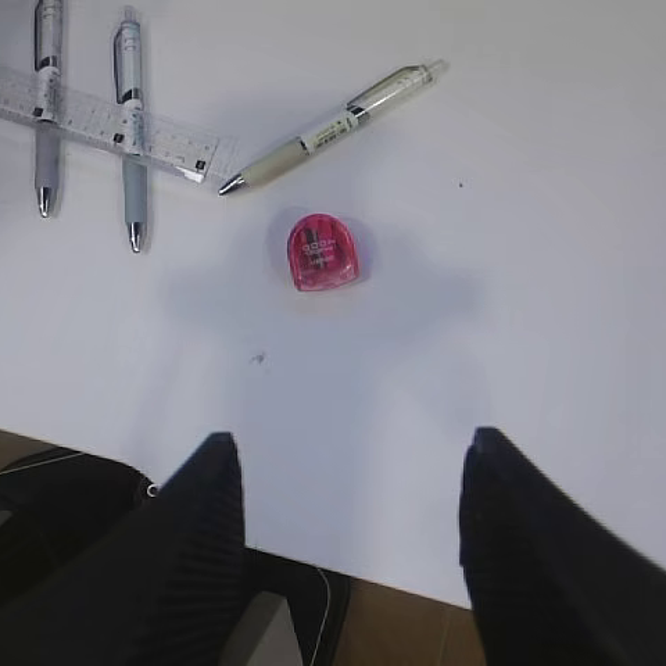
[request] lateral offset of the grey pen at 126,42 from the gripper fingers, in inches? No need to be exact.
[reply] 5 in left
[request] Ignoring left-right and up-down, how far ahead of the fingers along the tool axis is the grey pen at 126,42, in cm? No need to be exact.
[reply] 33 cm
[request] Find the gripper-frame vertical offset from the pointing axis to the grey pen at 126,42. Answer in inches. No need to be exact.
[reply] 2 in up
